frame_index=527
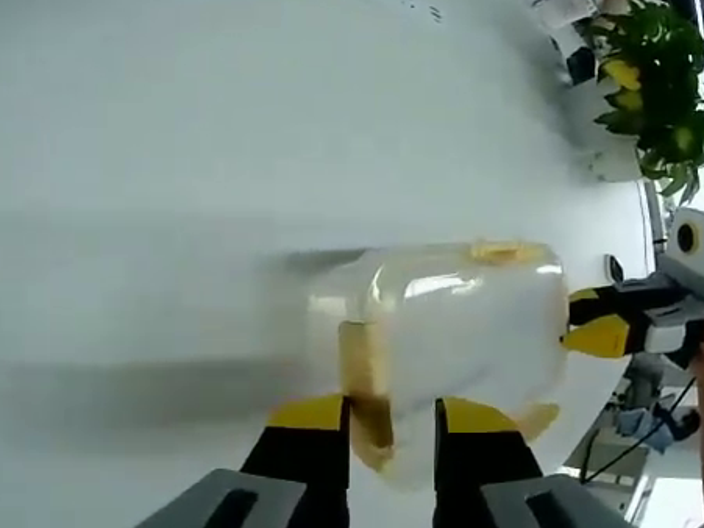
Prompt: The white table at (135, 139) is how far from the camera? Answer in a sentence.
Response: I'd estimate 134mm.

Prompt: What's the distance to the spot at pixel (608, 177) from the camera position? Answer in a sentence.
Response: The camera is 426mm from the spot at pixel (608, 177).

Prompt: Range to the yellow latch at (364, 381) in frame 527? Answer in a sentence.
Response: The depth is 105mm.

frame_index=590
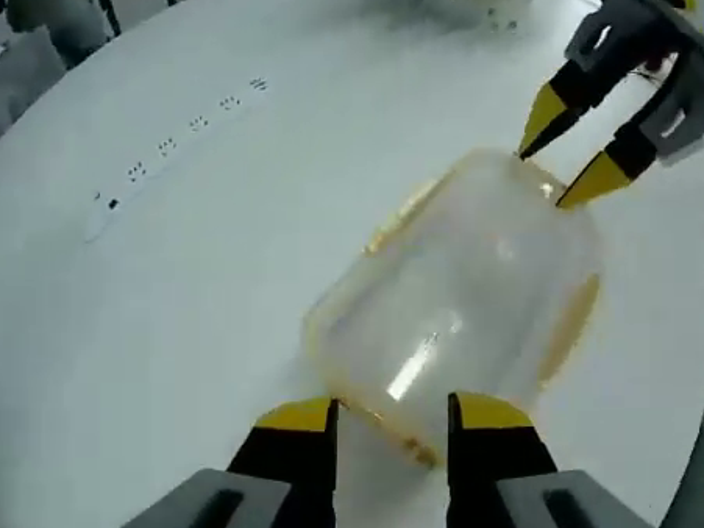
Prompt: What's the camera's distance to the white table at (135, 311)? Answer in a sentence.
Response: I'd say 221mm.

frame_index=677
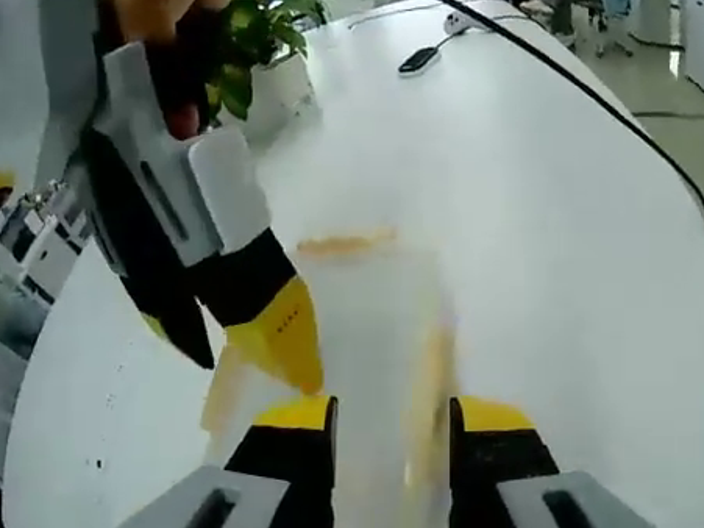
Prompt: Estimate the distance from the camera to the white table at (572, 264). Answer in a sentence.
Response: Its depth is about 195mm.

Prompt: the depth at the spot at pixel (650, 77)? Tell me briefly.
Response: Looks like 1275mm.

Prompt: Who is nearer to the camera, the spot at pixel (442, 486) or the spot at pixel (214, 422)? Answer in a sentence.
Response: That would be the spot at pixel (442, 486).

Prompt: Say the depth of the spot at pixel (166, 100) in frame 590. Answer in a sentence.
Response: It's 338mm away.

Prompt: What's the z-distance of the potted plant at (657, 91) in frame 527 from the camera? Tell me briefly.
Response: Looks like 266mm.

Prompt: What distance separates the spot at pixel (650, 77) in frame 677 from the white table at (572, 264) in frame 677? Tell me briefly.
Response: roughly 2500mm

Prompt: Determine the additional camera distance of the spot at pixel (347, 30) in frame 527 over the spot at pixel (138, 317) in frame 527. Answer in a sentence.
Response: The spot at pixel (347, 30) in frame 527 sits 78mm further back.

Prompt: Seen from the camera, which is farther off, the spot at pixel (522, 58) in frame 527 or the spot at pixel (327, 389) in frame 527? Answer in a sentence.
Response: My answer is the spot at pixel (522, 58) in frame 527.

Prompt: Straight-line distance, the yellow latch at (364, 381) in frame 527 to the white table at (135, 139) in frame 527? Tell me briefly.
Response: About 156mm apart.

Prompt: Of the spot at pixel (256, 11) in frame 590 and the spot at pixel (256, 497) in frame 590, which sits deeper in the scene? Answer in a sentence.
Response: It's the spot at pixel (256, 11) in frame 590.

